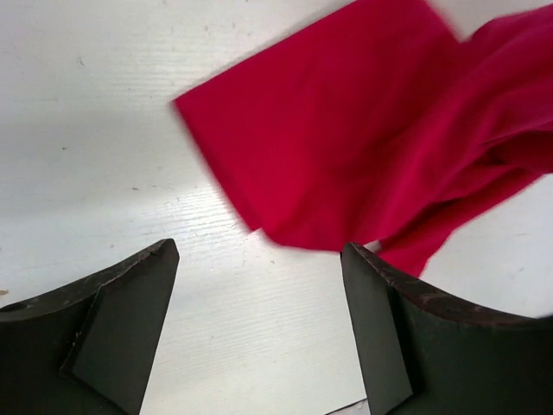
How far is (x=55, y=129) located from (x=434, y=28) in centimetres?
29.0

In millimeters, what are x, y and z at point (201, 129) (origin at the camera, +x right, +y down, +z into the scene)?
(-47, -56, 232)

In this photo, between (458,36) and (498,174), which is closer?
(458,36)

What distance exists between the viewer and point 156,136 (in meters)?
0.225

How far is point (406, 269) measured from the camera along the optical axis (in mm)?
330

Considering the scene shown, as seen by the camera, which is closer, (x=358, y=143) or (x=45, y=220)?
(x=45, y=220)

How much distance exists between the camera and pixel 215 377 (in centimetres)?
29.3

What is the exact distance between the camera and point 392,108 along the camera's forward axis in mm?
277

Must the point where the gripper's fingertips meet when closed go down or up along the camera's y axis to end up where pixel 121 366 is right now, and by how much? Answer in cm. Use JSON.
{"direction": "down", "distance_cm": 2.8}

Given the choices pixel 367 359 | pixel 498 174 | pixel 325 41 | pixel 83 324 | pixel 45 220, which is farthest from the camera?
pixel 498 174

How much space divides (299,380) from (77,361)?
0.296 m

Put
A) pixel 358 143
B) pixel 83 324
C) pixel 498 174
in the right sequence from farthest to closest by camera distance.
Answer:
pixel 498 174 → pixel 358 143 → pixel 83 324

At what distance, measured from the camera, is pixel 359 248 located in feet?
0.433

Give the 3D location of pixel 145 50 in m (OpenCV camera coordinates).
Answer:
(-0.077, -0.100, 0.209)

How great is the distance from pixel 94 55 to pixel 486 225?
1.317 feet

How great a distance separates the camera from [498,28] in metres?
0.273

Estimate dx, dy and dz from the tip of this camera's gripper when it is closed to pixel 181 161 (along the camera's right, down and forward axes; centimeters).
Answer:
(-5.6, -5.1, 8.5)

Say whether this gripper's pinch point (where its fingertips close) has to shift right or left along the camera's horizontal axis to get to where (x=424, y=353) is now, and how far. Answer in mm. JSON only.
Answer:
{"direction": "right", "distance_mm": 37}

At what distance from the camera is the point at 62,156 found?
208 millimetres

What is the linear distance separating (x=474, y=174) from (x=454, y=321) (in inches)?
11.51

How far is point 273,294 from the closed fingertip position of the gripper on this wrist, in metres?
0.154

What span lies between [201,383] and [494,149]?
327 mm

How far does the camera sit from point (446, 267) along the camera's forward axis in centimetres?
36.8

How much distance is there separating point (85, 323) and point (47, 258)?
0.568ft

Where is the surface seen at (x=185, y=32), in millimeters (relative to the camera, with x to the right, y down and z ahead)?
(-54, -114, 215)

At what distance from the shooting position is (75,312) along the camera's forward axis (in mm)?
76

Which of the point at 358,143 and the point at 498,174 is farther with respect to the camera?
the point at 498,174
